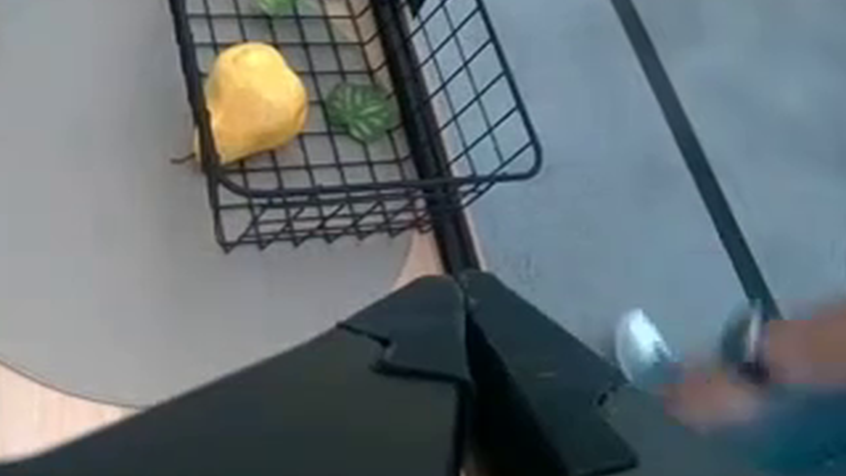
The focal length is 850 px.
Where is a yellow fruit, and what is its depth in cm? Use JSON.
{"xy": [255, 91], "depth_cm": 58.3}
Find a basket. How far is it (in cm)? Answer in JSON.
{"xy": [389, 33], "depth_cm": 73.5}
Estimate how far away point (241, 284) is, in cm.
58.1
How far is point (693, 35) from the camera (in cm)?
232.6
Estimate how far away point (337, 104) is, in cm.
67.9
